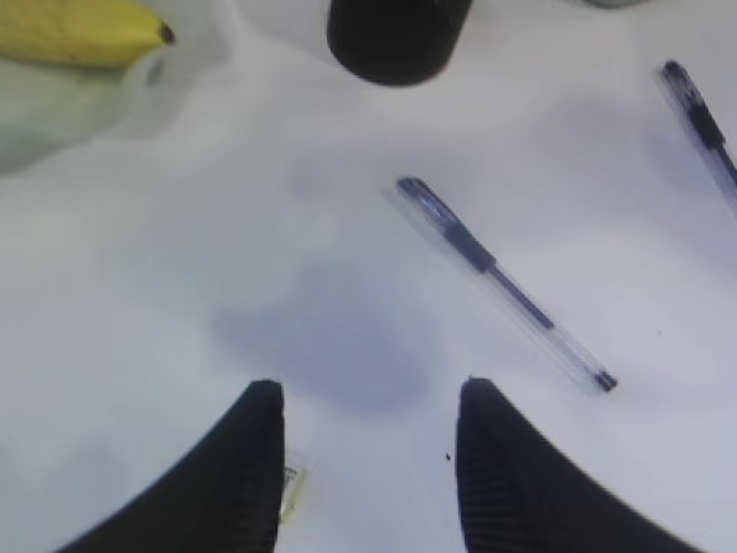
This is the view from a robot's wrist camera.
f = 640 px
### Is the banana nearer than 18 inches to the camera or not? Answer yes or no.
yes

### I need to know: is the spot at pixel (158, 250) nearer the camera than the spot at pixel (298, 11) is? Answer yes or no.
yes

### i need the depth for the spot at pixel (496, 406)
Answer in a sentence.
The camera depth at the spot at pixel (496, 406) is 4.2 inches.

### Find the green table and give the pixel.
I can't find the green table in this picture.

